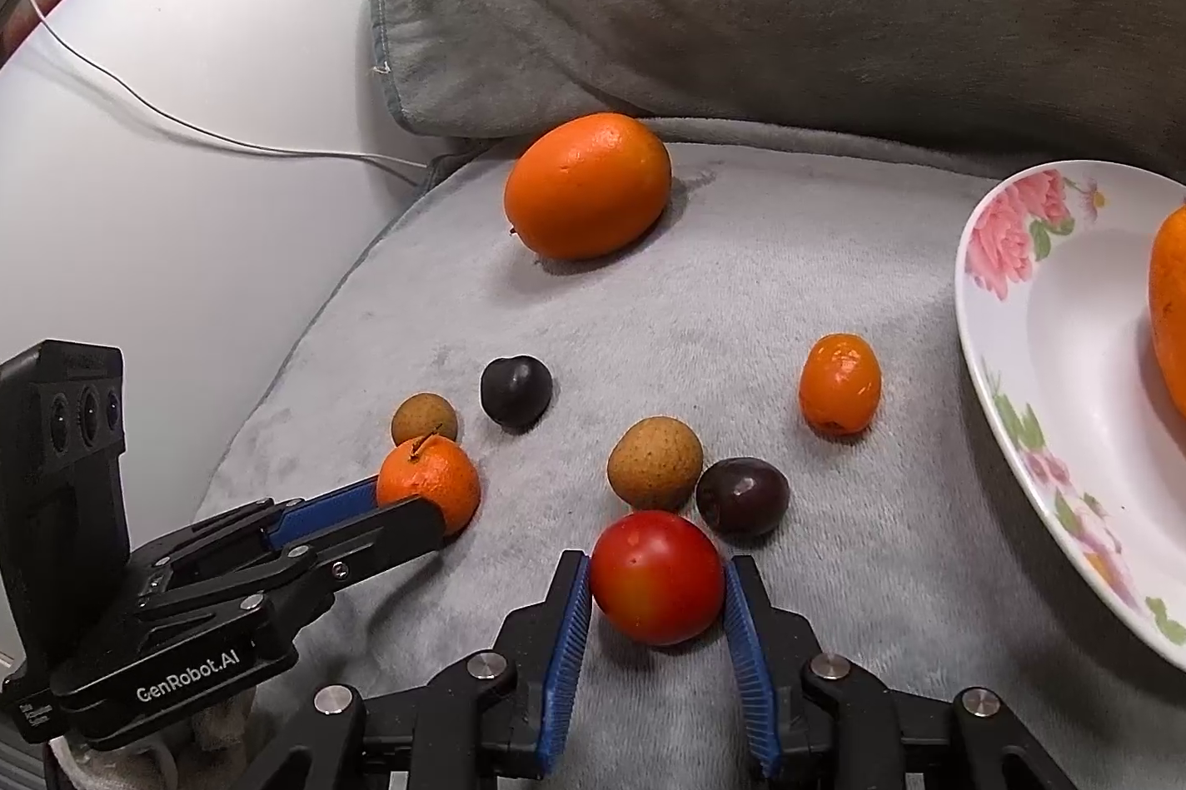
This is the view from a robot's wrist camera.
is the red tomato seen at (655, 573) more than 1.2 cm across
(Y/N)
Y
width of the dark cherry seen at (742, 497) more than 1.1 cm? (Y/N)
Y
